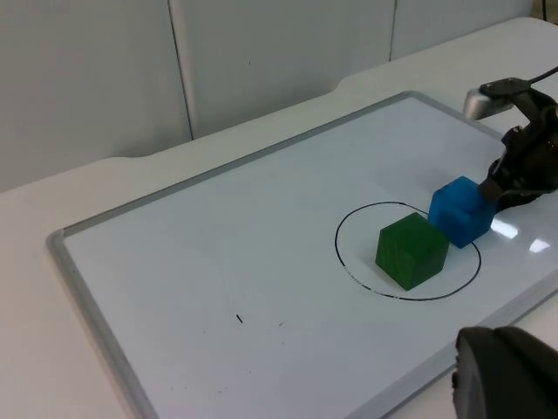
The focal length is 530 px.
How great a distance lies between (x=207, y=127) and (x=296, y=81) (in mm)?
166

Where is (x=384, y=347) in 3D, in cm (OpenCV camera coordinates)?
(9.0, 11.5, 47.9)

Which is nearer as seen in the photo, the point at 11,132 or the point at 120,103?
the point at 11,132

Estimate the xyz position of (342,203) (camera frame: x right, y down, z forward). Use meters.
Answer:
(0.071, -0.018, 0.638)

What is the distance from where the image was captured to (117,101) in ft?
2.313

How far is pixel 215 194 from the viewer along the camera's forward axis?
2.170 ft

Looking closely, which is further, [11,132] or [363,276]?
[11,132]

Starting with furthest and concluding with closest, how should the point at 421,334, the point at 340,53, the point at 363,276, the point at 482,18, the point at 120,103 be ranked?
the point at 482,18 > the point at 340,53 > the point at 120,103 > the point at 363,276 > the point at 421,334

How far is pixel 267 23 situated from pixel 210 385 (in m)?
0.522

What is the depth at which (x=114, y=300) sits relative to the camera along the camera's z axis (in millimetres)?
534

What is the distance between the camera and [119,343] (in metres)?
0.494

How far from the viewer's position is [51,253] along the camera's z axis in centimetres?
59.1

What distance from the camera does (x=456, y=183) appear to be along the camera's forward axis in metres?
0.555

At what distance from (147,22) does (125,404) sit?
1.490 feet

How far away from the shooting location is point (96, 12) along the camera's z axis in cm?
62.4

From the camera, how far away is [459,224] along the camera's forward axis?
0.545 meters

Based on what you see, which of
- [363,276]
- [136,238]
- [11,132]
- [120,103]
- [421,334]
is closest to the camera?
[421,334]

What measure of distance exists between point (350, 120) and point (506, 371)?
0.717 metres

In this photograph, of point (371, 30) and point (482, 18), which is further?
point (482, 18)

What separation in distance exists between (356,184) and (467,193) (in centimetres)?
15.6

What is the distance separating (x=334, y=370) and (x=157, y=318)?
0.176 m

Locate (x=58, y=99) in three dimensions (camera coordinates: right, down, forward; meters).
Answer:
(-0.273, -0.145, 0.659)

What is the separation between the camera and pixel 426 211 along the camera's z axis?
0.621 metres
